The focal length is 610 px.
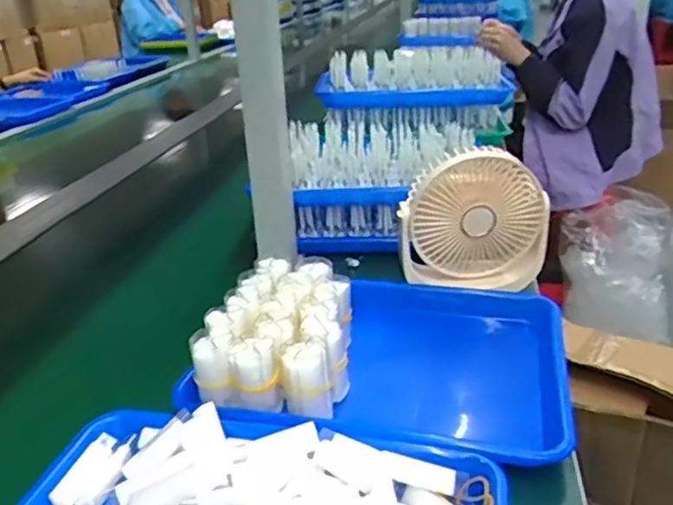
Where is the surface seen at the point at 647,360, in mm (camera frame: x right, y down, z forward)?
(482, 167, 952)

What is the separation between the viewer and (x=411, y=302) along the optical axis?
2.192 feet

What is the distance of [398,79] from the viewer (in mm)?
989

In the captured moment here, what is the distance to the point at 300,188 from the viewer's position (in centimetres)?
79.5

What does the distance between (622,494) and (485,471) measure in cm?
33.9

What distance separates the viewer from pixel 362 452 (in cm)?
44.4

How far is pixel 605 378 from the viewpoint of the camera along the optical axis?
85.2 cm

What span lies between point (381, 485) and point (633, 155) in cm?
149.8

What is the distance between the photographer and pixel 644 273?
5.223 feet

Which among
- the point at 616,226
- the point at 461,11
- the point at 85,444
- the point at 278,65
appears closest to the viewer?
the point at 85,444

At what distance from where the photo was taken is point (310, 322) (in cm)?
53.0

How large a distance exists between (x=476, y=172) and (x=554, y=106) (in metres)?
0.983

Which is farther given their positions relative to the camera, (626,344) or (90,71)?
(90,71)

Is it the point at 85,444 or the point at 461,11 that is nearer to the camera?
the point at 85,444

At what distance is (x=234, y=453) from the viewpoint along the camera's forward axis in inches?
17.79

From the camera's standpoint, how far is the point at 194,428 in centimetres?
46.4

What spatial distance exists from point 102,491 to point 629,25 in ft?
4.389

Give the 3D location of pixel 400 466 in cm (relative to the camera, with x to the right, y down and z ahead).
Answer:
(4.6, 15.2, 43.5)

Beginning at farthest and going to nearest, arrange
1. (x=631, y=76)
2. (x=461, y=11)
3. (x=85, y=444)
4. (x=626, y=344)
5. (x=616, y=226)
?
(x=461, y=11) → (x=616, y=226) → (x=631, y=76) → (x=626, y=344) → (x=85, y=444)

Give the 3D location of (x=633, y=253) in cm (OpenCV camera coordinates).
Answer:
(77.2, 0.3, 159.6)

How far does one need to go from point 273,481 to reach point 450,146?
1.723ft

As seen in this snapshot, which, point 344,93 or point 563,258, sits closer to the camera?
point 344,93

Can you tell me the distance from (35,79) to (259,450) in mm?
1951
